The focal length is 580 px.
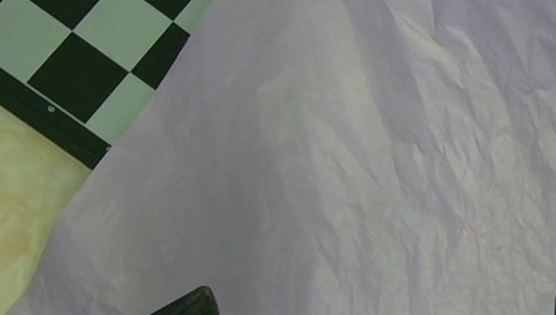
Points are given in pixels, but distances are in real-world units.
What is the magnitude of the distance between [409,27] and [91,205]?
190 mm

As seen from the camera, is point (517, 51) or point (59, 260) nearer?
point (59, 260)

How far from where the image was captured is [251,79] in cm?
30.8

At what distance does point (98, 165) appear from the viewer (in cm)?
31.0

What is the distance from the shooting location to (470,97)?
0.33 meters

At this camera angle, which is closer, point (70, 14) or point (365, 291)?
point (365, 291)

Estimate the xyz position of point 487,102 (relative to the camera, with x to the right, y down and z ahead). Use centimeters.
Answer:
(12.1, -3.3, 32.7)

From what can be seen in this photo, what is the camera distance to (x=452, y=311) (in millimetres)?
310

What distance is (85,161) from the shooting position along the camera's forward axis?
1.036ft

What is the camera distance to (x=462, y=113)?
323 millimetres

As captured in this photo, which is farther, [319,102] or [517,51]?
[517,51]

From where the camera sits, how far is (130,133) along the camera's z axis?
0.32m

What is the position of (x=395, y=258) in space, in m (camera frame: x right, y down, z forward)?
(0.064, 0.055, 0.309)

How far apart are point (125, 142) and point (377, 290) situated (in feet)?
0.49

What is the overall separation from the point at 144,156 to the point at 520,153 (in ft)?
0.68

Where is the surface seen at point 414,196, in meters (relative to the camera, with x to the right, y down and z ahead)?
(0.076, 0.021, 0.314)

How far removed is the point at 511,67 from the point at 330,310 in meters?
0.18

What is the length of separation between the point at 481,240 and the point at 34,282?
0.788 ft

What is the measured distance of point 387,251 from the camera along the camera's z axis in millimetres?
308

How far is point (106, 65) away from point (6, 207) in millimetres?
90

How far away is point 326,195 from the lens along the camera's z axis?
307 millimetres
